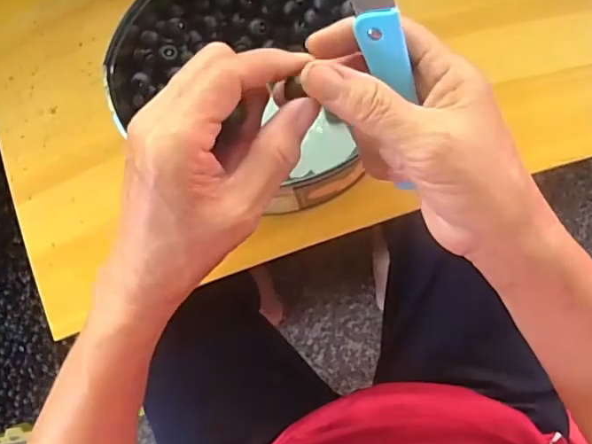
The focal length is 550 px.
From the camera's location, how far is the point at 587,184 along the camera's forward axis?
2.980ft

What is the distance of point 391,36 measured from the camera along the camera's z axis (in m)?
0.240

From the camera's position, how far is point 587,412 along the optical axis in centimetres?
29.0

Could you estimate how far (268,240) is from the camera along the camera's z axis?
1.285ft

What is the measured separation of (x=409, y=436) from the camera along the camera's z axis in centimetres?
35.1

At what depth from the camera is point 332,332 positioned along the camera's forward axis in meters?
0.909

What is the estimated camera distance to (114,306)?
26.1cm

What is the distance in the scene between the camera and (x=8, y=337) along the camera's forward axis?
72.8cm

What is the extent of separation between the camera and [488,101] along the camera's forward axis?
9.50 inches

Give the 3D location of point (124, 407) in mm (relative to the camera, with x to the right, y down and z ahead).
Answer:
(-96, 102, 282)

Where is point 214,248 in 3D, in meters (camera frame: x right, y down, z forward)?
(-0.037, 0.012, 0.248)
